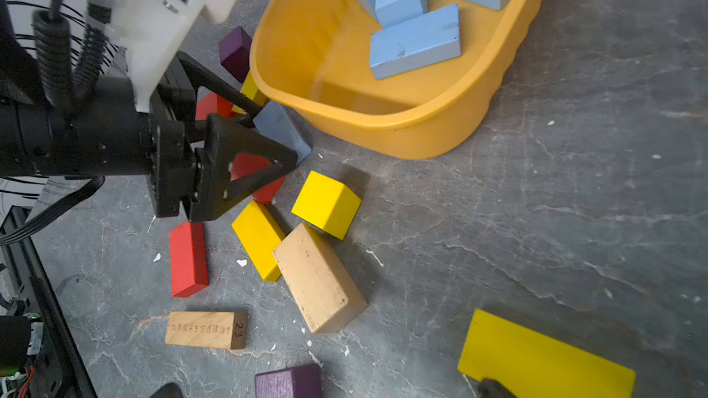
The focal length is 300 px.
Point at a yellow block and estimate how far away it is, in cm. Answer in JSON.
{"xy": [572, 385], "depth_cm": 12.7}
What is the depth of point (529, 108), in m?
0.177
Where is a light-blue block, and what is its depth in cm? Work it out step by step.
Position in the image: (419, 42)
Opposite edges: (370, 55), (459, 29)
Size in pixels = √((459 − 370)² + (55 − 29)²) = 93 px
True size ≈ 6.0 cm
Depth = focal length × true size / size in pixels = 300 × 6.0 / 93 = 19.4 cm
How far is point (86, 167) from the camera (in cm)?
17.3
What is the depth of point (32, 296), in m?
0.392
